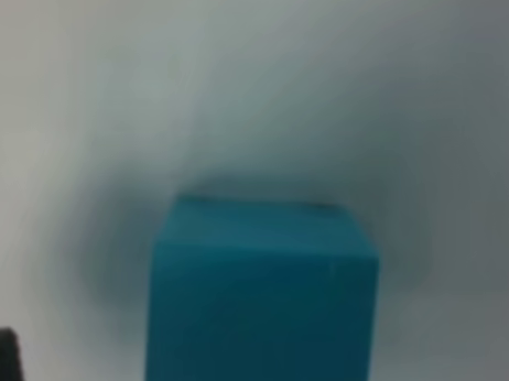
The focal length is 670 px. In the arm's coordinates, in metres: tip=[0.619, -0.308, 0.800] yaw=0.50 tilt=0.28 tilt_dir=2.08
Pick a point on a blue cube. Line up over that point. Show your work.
Blue cube: pixel (259, 328)
Spot straight below the gripper: (254, 351)
Error right in the image: about 0.001 m
Error up in the image: about 0.005 m
Image right, in the arm's axes = (cos(yaw), sin(yaw)) = (cos(0.50), sin(0.50)) = (0.878, 0.479)
Image up, in the arm's axes = (-sin(yaw), cos(yaw)) = (-0.479, 0.878)
Move = error right * image right + error up * image up = 0.001 * (0.878, 0.479) + 0.005 * (-0.479, 0.878) = (-0.002, 0.005) m
New position = tip + move = (0.619, -0.308) + (-0.002, 0.005) = (0.617, -0.303) m
Distance to move = sqrt((-0.002)^2 + 0.005^2) = 0.005 m
Lined up before moving (within 0.02 m)? 0.005 < 0.02, so yes
